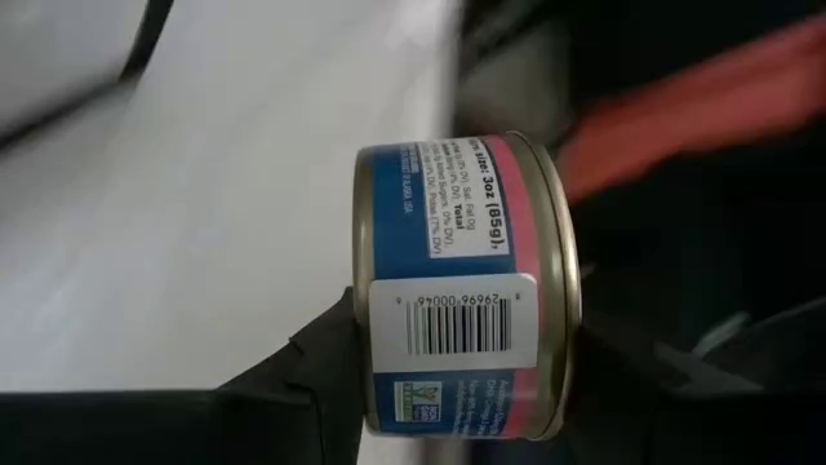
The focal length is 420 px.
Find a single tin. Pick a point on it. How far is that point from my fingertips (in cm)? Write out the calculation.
Where the fingertips would meet: at (455, 309), depth: about 11.0 cm
Single tin: at (463, 287), depth: about 8.2 cm
Ahead = object depth - fingertip depth = 8.2 - 11.0 = -2.8 cm
Right of the fingertips: about -0.1 cm
Down from the fingertips: about -0.9 cm
Distance = sqrt(ahead^2 + right^2 + down^2) = sqrt((-2.8)^2 + (-0.1)^2 + (-0.9)^2) = 2.9 cm
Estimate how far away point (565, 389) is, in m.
0.084
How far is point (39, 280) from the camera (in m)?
0.216
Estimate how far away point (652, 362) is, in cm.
6.5
